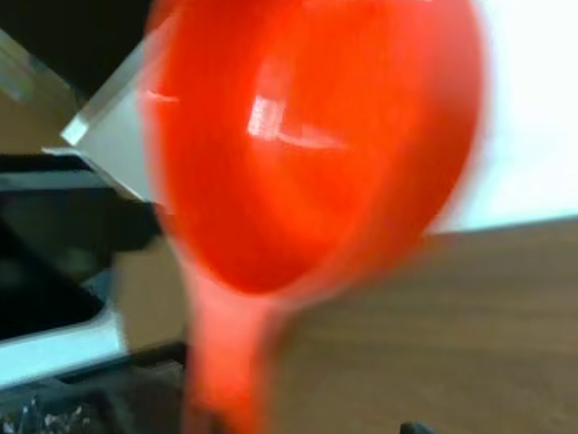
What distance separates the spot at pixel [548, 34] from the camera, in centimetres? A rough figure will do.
~41 centimetres

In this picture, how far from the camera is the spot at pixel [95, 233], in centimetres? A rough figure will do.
~14 centimetres

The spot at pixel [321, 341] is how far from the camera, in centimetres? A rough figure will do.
~69 centimetres

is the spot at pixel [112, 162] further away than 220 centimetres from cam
Nope

